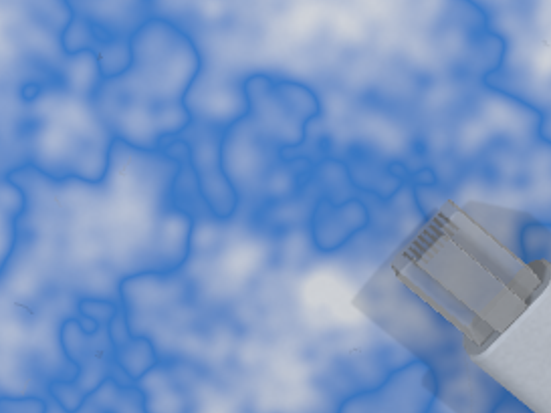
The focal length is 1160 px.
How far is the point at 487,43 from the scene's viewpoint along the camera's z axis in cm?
15.3

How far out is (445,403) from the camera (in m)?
0.165

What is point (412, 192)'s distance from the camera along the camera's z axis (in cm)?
15.8

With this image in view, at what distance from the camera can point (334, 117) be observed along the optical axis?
155mm

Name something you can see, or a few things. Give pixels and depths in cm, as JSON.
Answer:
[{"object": "plug", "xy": [545, 341], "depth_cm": 15.1}]

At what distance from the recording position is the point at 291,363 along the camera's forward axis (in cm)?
16.3

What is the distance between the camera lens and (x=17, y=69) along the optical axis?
151mm
